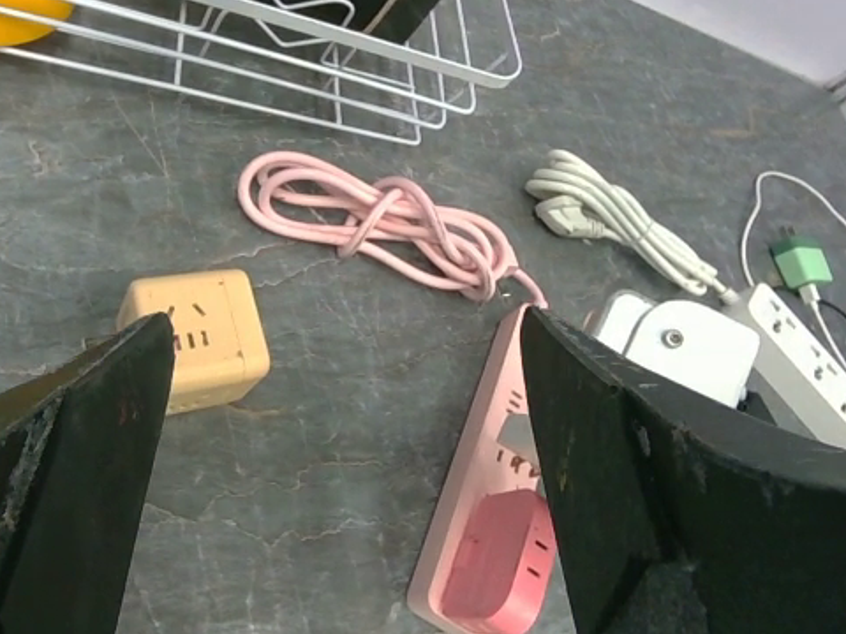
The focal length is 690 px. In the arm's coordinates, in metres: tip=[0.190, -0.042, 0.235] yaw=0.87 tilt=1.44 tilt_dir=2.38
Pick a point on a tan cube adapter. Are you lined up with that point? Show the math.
Tan cube adapter: at (221, 339)
Spot straight below the gripper: (146, 509)
Offset right in the image ≈ 0.014 m
Offset up in the image ≈ 0.068 m
Image right, in the arm's axes = (cos(yaw), sin(yaw)) = (cos(0.87), sin(0.87)) = (0.645, 0.764)
Image up, in the arm's axes = (-sin(yaw), cos(yaw)) = (-0.764, 0.645)
Move = offset right * image right + offset up * image up = 0.014 * (0.645, 0.764) + 0.068 * (-0.764, 0.645) = (-0.043, 0.055) m
Goal = tip + move = (0.190, -0.042) + (-0.043, 0.055) = (0.147, 0.013) m
Length of the move = sqrt((-0.043)^2 + 0.055^2) = 0.070 m
Lined up (within 0.02 m)? 0.070 >= 0.02, so no
